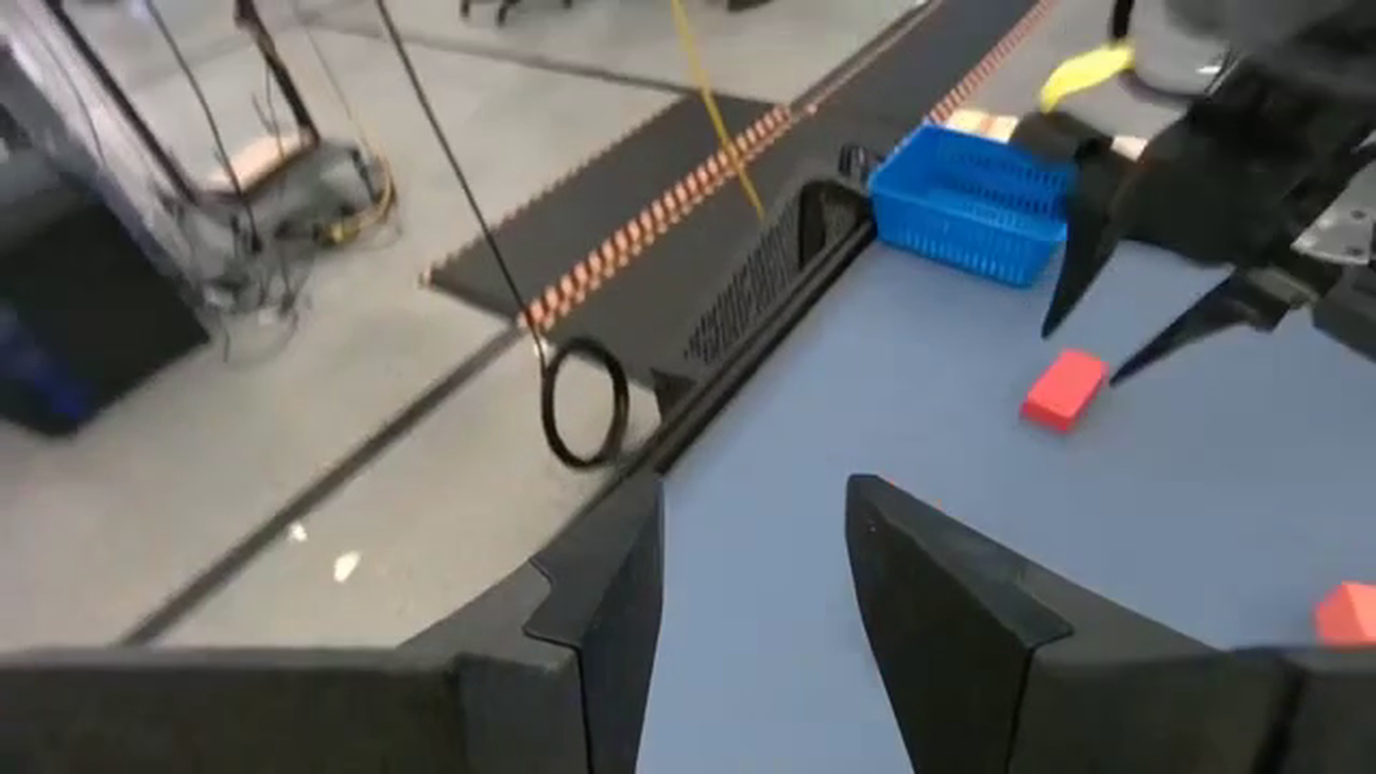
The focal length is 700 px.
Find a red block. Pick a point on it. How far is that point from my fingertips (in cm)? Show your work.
Where the fingertips would meet: at (758, 515), depth ≈ 11.0 cm
Red block: at (1067, 385), depth ≈ 44.1 cm
Ahead = object depth − fingertip depth = 44.1 − 11.0 = 33.1 cm
Right of the fingertips ≈ 22.8 cm
Down from the fingertips ≈ -2.4 cm
Straight-line distance = √(ahead² + right² + down²) = √(33.1² + 22.8² + (-2.4)²) = 40.3 cm
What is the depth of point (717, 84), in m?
2.960
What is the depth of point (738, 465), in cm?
44.5
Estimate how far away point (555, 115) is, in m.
2.917
